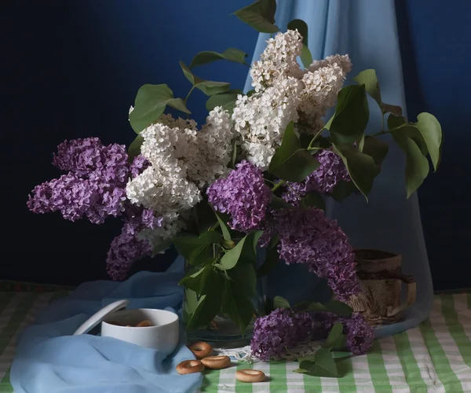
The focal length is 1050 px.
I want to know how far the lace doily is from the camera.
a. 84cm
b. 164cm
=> b. 164cm
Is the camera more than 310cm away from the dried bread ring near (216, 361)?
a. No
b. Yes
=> a. No
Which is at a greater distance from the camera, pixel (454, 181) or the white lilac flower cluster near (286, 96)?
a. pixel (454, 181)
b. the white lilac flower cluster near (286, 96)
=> a. pixel (454, 181)
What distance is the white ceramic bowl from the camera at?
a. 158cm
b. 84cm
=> a. 158cm
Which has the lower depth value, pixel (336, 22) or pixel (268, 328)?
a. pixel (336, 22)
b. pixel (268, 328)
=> b. pixel (268, 328)
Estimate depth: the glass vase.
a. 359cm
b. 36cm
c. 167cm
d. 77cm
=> c. 167cm
